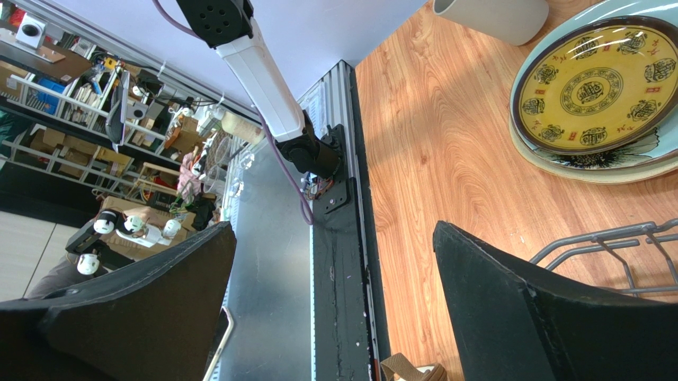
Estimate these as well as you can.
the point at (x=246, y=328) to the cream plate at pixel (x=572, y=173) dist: 27 inches
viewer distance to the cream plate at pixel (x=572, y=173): 14 inches
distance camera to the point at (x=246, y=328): 30 inches
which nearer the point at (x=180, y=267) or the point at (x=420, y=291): the point at (x=180, y=267)
